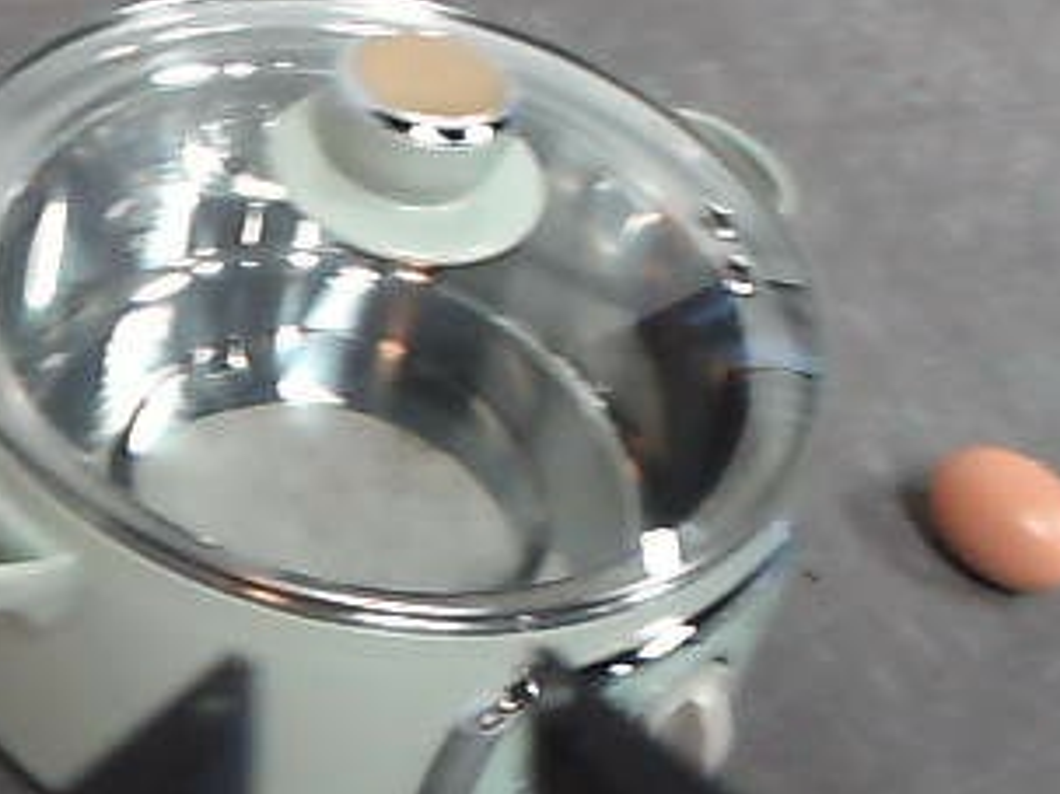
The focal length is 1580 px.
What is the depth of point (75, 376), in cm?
46.7
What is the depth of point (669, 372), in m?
0.471
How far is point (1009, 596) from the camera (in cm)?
55.9
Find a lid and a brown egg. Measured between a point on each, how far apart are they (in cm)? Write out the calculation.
Lid: at (400, 327), depth ≈ 52.1 cm
Brown egg: at (1012, 519), depth ≈ 54.2 cm
Difference across the image ≈ 21.8 cm
Depth difference = 54.2 - 52.1 = 2.1 cm
Straight-line distance = √(difference across the image² + depth difference²) = √(21.8² + 2.1²) = 21.9 cm
